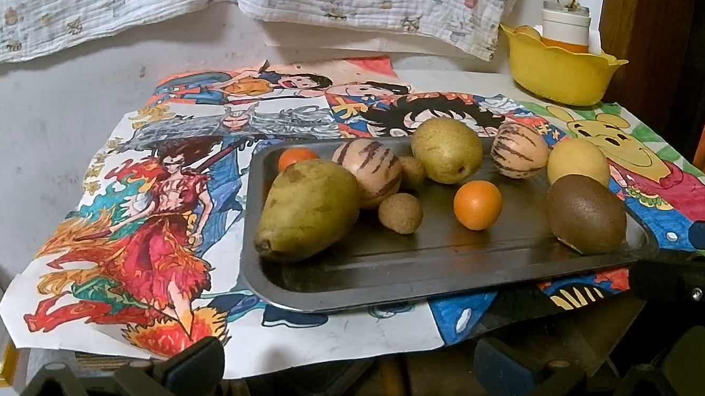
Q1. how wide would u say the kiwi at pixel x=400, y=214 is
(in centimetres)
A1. 3 cm

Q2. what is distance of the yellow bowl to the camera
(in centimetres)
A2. 49 cm

